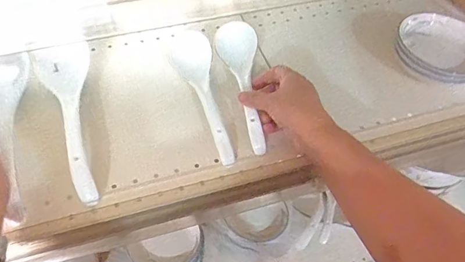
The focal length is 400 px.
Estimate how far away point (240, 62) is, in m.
0.542
